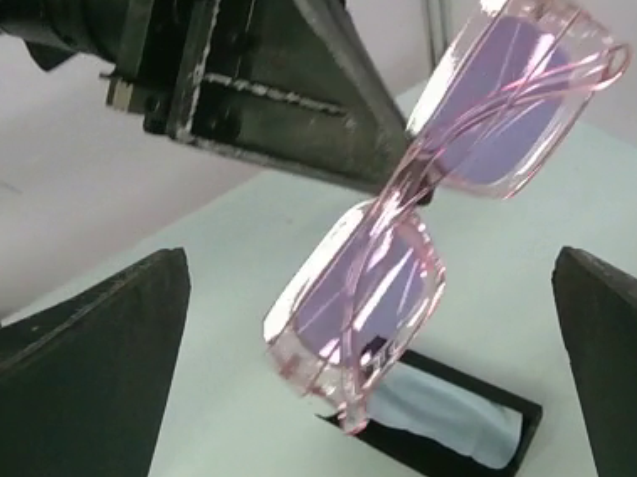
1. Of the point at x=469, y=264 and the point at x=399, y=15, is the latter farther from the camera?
yes
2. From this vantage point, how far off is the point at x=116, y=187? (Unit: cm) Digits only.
82
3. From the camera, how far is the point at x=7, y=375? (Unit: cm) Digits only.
9
